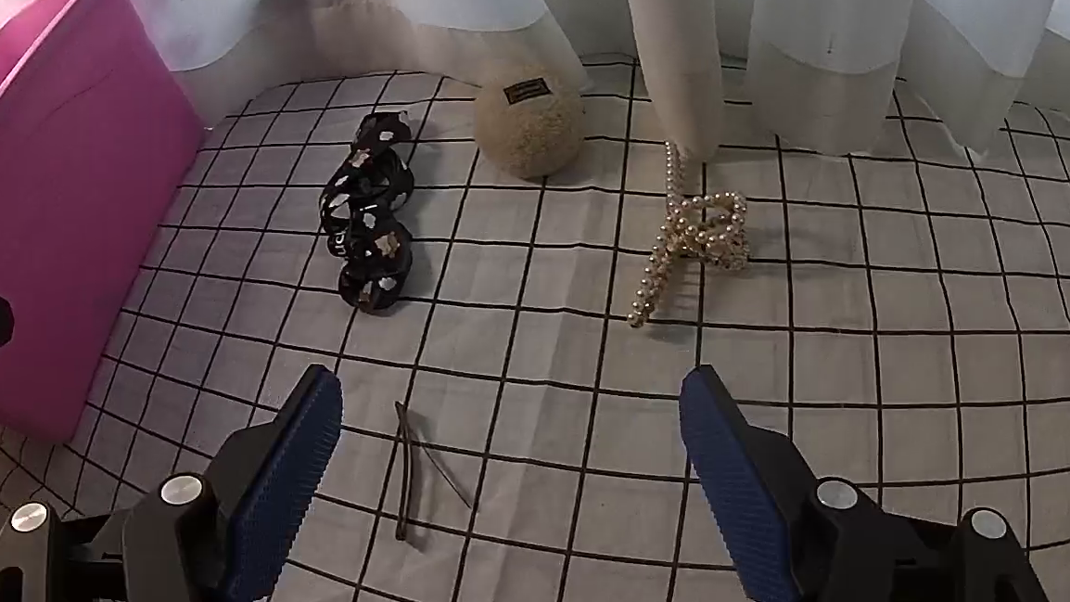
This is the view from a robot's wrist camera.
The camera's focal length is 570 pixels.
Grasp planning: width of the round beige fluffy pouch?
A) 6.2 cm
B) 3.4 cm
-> A
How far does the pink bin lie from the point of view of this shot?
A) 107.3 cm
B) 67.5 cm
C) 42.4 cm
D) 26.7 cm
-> D
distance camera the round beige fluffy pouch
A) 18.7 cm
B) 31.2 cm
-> B
